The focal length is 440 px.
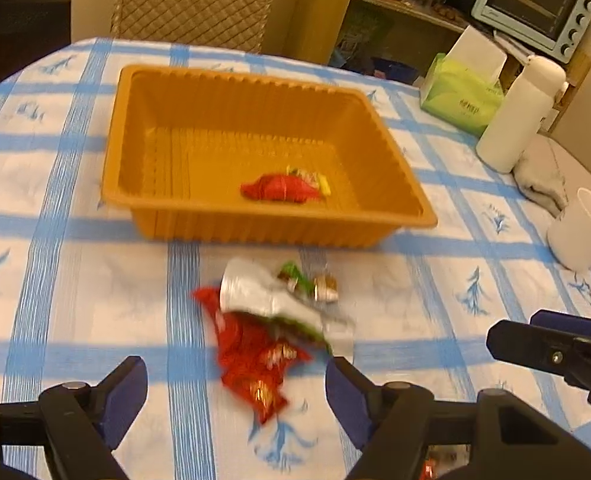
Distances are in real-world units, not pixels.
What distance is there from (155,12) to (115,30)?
0.12m

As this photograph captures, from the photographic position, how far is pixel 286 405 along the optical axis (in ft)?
0.95

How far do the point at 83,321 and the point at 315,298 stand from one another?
0.589 feet

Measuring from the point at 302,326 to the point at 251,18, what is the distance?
1.09 meters

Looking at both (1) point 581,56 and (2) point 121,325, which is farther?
(1) point 581,56

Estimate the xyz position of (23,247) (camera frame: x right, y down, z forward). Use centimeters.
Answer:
(-21.7, 0.4, 30.7)

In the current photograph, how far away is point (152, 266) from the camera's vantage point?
33.5 centimetres

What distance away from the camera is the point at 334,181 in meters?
0.47

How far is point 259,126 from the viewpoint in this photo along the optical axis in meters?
0.48

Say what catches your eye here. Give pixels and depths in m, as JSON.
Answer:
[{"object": "grey cloth", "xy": [542, 173], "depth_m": 0.613}, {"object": "red snack bag", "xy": [266, 357], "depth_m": 0.294}, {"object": "red packet", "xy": [279, 188], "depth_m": 0.371}, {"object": "white cup", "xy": [584, 229], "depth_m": 0.473}, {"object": "orange tray", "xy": [125, 167], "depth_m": 0.323}, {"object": "silver wrapper", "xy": [255, 292], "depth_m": 0.306}]

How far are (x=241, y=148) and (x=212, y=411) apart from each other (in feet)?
0.95

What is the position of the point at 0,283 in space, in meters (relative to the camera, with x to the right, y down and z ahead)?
(-0.222, 0.032, 0.280)

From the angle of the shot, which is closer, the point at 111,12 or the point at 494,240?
the point at 494,240

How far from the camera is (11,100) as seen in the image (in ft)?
1.39

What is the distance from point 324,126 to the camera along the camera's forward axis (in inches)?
19.85

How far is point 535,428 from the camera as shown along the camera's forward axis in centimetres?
7.6

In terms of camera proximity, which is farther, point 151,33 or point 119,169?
point 151,33

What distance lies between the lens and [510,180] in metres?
0.62
